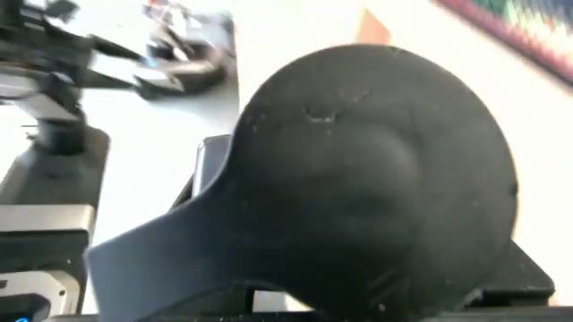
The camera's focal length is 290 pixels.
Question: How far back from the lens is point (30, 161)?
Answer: roughly 46.2 cm

